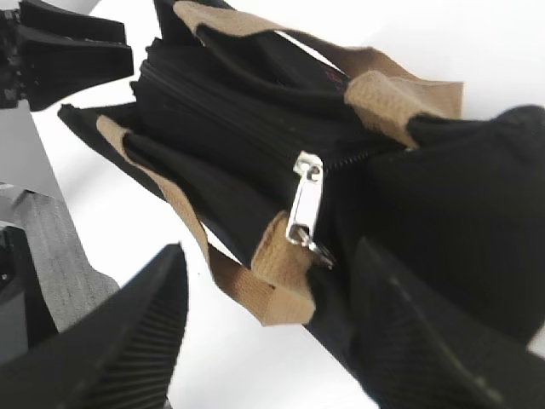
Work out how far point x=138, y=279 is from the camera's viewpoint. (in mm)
95 mm

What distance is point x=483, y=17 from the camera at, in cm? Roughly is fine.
31 cm

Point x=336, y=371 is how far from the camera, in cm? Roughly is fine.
31 cm

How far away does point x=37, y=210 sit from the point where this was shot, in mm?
2022 mm

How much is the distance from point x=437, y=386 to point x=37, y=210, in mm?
2275 mm

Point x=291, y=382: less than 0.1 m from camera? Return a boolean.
false

